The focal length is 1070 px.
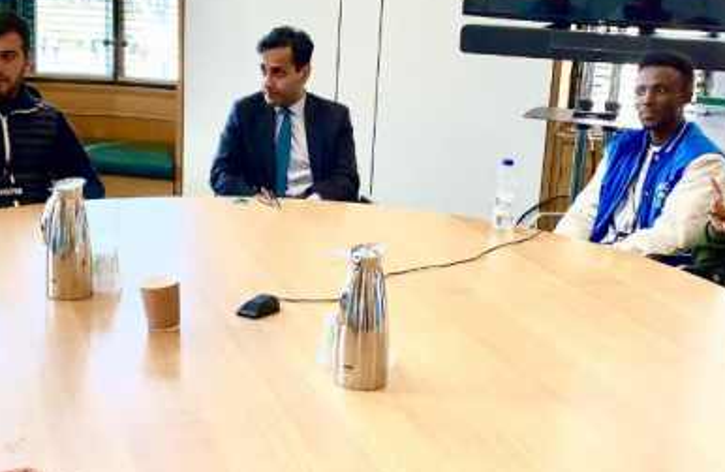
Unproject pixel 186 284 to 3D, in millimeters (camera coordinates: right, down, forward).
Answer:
(-414, 115, 2487)

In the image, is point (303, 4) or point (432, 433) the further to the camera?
point (303, 4)

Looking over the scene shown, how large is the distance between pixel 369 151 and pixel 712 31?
164cm

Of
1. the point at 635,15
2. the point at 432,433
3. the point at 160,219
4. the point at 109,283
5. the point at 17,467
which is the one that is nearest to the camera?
the point at 17,467

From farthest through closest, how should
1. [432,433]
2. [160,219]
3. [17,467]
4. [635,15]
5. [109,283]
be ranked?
[635,15], [160,219], [109,283], [432,433], [17,467]

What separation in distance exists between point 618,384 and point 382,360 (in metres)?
0.46

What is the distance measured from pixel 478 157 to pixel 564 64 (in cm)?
58

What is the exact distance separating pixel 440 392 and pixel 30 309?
915 millimetres

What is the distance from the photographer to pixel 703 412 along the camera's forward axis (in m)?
1.94

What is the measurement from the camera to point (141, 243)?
279 centimetres

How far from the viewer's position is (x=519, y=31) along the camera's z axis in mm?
4671

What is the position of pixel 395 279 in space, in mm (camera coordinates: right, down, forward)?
(79, 107, 2638)

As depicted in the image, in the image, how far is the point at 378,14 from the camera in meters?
5.08

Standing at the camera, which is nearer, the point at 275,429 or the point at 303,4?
the point at 275,429

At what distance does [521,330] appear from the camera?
7.64 feet

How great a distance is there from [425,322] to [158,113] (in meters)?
4.00

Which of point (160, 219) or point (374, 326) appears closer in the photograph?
point (374, 326)

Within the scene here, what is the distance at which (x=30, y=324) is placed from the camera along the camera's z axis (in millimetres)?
2171

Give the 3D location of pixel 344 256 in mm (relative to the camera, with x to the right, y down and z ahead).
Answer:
(-44, 49, 2523)

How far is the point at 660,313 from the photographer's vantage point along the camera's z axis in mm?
2500

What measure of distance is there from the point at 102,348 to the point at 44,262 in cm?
59

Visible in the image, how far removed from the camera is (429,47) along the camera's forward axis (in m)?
5.08

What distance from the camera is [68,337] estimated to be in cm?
212
